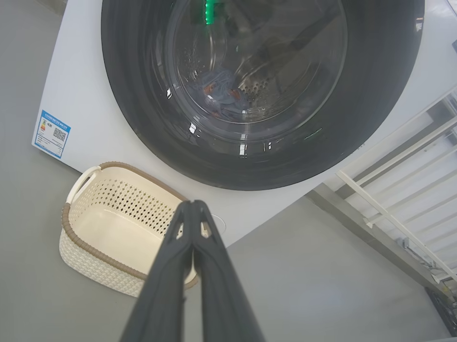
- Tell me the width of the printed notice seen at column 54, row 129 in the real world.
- around 7.0cm
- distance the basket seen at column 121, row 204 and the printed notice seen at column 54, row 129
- around 23.2cm
